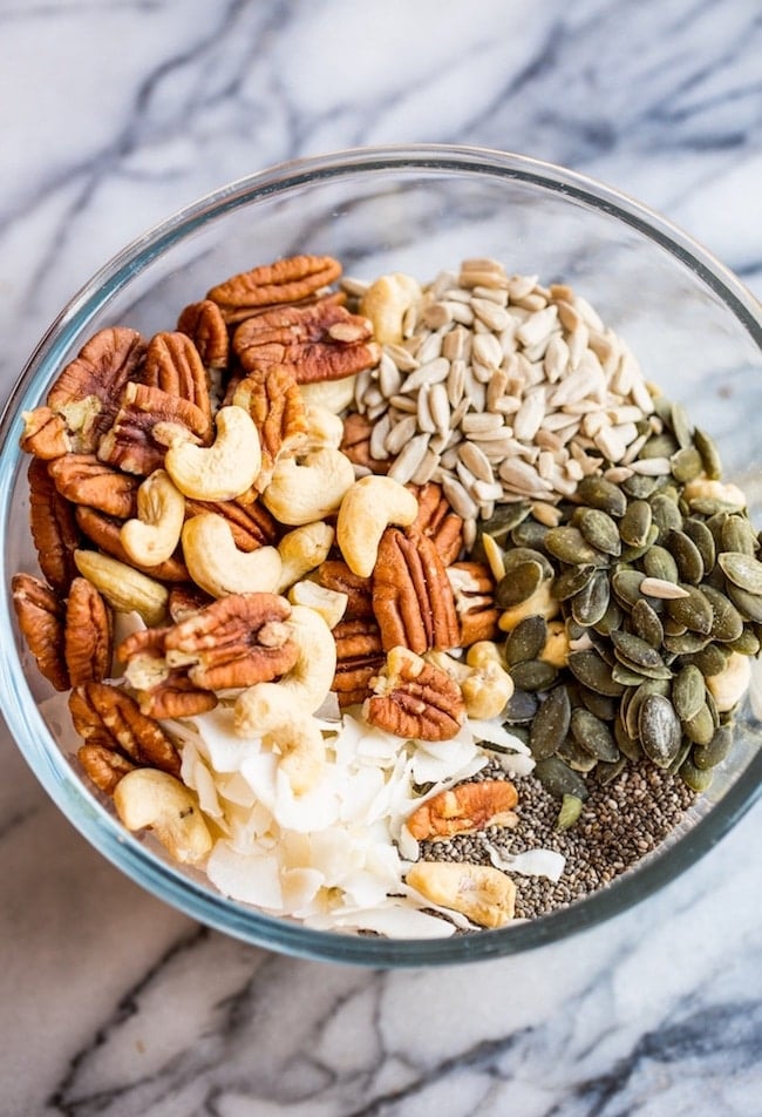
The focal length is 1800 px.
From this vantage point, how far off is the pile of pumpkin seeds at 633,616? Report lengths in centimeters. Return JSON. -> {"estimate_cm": 41.0}
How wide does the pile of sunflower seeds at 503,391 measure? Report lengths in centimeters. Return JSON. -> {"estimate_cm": 6.9}
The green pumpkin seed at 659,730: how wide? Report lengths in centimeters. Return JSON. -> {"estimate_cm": 0.9}
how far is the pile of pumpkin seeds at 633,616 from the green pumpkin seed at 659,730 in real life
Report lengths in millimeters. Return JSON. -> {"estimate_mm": 27}
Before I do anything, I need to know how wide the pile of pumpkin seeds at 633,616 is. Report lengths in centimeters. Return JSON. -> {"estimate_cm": 6.0}
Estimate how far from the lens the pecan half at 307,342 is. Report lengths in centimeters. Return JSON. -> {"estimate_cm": 41.9}
